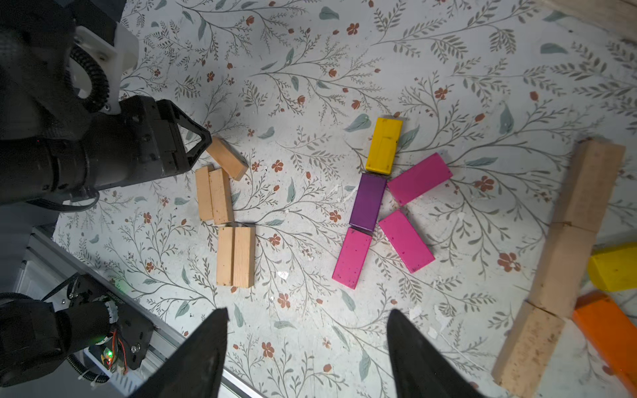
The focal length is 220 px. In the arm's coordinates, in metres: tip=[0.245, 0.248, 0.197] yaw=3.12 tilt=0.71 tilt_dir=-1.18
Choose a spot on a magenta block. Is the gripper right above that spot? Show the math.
Magenta block: pixel (352, 258)
Spot straight below the gripper: (357, 270)
Offset right in the image ≈ -0.005 m
Offset up in the image ≈ 0.012 m
Image right, in the arm's axes = (cos(yaw), sin(yaw)) = (cos(3.12), sin(3.12)) = (-1.000, 0.022)
Image up, in the arm's axes = (-sin(yaw), cos(yaw)) = (-0.022, -1.000)
Move = offset right × image right + offset up × image up = -0.005 × (-1.000, 0.022) + 0.012 × (-0.022, -1.000) = (0.005, -0.012) m
Goal = tip + move = (0.245, 0.248) + (0.005, -0.012) = (0.250, 0.236) m
Distance to move = √(0.005² + (-0.012)²) = 0.013 m
Lined up (within 0.02 m)? 0.013 < 0.02, so yes
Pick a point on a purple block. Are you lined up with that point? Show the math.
Purple block: pixel (367, 201)
Spot straight below the gripper: (357, 270)
Offset right in the image ≈ 0.013 m
Offset up in the image ≈ 0.073 m
Image right, in the arm's axes = (cos(yaw), sin(yaw)) = (cos(3.12), sin(3.12)) = (-1.000, 0.022)
Image up, in the arm's axes = (-sin(yaw), cos(yaw)) = (-0.022, -1.000)
Move = offset right × image right + offset up × image up = 0.013 × (-1.000, 0.022) + 0.073 × (-0.022, -1.000) = (-0.015, -0.073) m
Goal = tip + move = (0.245, 0.248) + (-0.015, -0.073) = (0.230, 0.175) m
Distance to move = √((-0.015)² + (-0.073)²) = 0.075 m
Lined up (within 0.02 m)? 0.075 ≥ 0.02, so no
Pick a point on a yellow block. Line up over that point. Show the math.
Yellow block: pixel (383, 145)
Spot straight below the gripper: (357, 270)
Offset right in the image ≈ 0.033 m
Offset up in the image ≈ 0.133 m
Image right, in the arm's axes = (cos(yaw), sin(yaw)) = (cos(3.12), sin(3.12)) = (-1.000, 0.022)
Image up, in the arm's axes = (-sin(yaw), cos(yaw)) = (-0.022, -1.000)
Move = offset right × image right + offset up × image up = 0.033 × (-1.000, 0.022) + 0.133 × (-0.022, -1.000) = (-0.036, -0.132) m
Goal = tip + move = (0.245, 0.248) + (-0.036, -0.132) = (0.209, 0.116) m
Distance to move = √((-0.036)² + (-0.132)²) = 0.137 m
Lined up before moving (within 0.02 m)? 0.137 ≥ 0.02, so no
